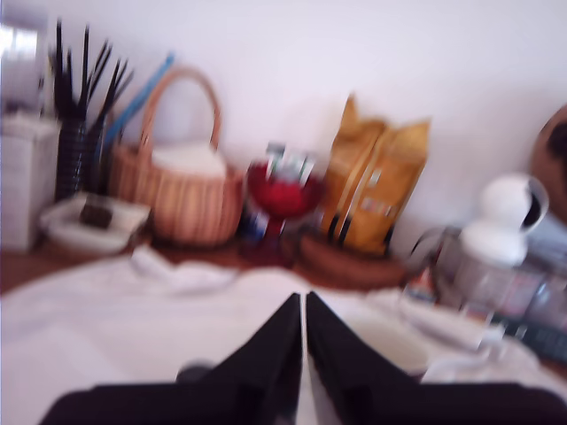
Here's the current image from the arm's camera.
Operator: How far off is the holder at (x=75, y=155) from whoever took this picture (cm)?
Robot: 57 cm
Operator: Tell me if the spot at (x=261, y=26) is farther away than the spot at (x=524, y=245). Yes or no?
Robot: yes
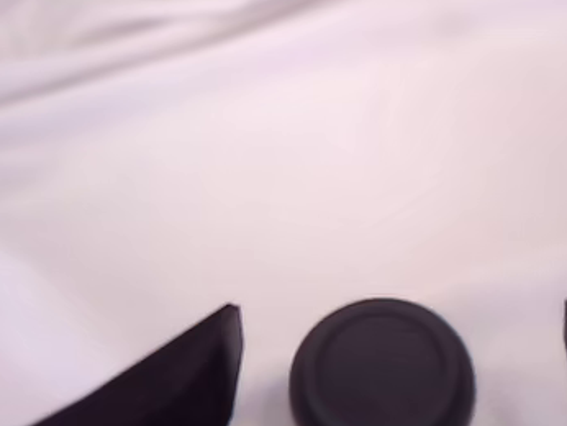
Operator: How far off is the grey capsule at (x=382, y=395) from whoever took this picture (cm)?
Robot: 14 cm
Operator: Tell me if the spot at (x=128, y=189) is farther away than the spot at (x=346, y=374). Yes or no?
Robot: yes
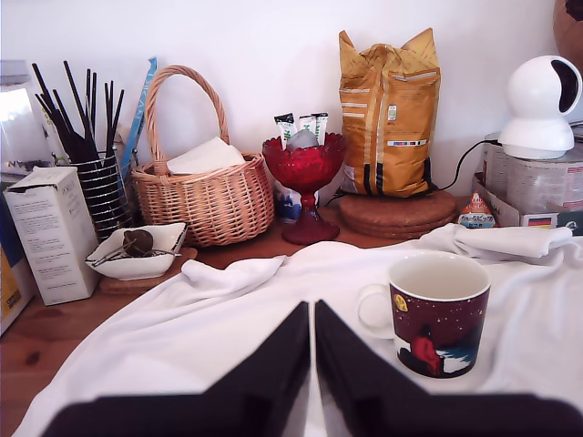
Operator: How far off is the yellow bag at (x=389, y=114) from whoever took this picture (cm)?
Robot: 62 cm
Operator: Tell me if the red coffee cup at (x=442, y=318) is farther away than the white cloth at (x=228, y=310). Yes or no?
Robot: no
